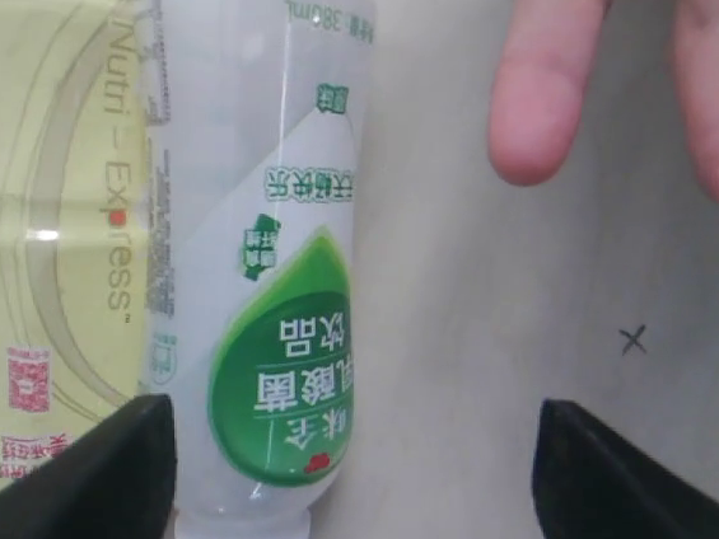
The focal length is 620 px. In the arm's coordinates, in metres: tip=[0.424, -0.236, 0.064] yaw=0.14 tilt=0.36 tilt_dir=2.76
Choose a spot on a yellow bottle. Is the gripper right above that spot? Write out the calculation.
Yellow bottle: pixel (40, 254)
Where the gripper would land: (443, 331)
Error right in the picture: about -0.105 m
Error up in the picture: about 0.027 m
Picture right, in the arm's axes = (cos(yaw), sin(yaw)) = (cos(0.14), sin(0.14)) = (0.990, 0.140)
Picture up, in the arm's axes = (-sin(yaw), cos(yaw)) = (-0.140, 0.990)
Move = error right * picture right + error up * picture up = -0.105 * (0.990, 0.140) + 0.027 * (-0.140, 0.990) = (-0.108, 0.012) m
Goal = tip + move = (0.424, -0.236) + (-0.108, 0.012) = (0.316, -0.224) m
Distance to move = sqrt((-0.108)^2 + 0.012^2) = 0.109 m
Lined up (within 0.02 m)? 0.109 >= 0.02, so no
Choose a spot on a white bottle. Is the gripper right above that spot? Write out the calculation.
White bottle: pixel (270, 254)
Where the gripper would land: (443, 331)
Error right in the picture: about -0.035 m
Error up in the picture: about 0.030 m
Picture right, in the arm's axes = (cos(yaw), sin(yaw)) = (cos(0.14), sin(0.14)) = (0.990, 0.140)
Picture up, in the arm's axes = (-sin(yaw), cos(yaw)) = (-0.140, 0.990)
Move = error right * picture right + error up * picture up = -0.035 * (0.990, 0.140) + 0.030 * (-0.140, 0.990) = (-0.039, 0.025) m
Goal = tip + move = (0.424, -0.236) + (-0.039, 0.025) = (0.385, -0.211) m
Distance to move = sqrt((-0.039)^2 + 0.025^2) = 0.046 m
Lined up (within 0.02 m)? 0.046 >= 0.02, so no
